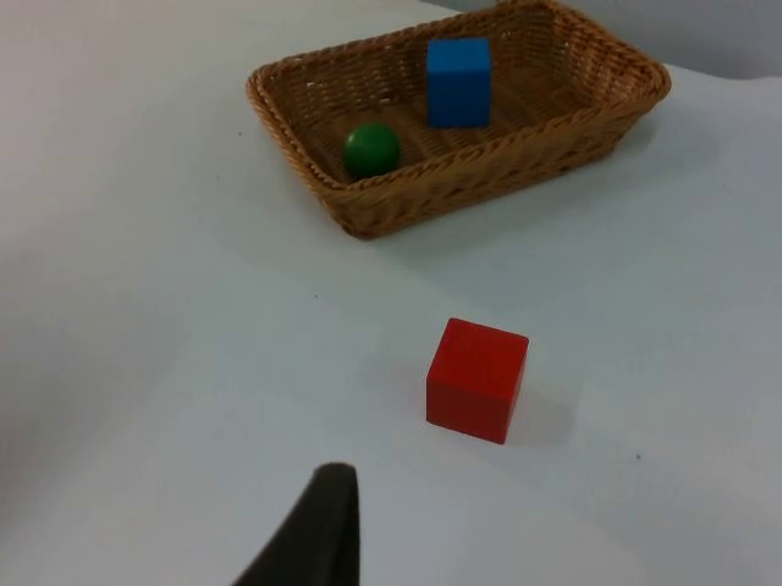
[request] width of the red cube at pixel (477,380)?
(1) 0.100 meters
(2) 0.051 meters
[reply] 2
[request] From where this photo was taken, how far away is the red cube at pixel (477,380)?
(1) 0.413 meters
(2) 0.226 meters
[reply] 1
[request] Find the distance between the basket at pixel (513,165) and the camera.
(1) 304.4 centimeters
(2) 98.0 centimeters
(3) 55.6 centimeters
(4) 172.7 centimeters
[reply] 3
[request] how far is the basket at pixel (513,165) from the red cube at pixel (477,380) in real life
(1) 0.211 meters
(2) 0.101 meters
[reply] 1
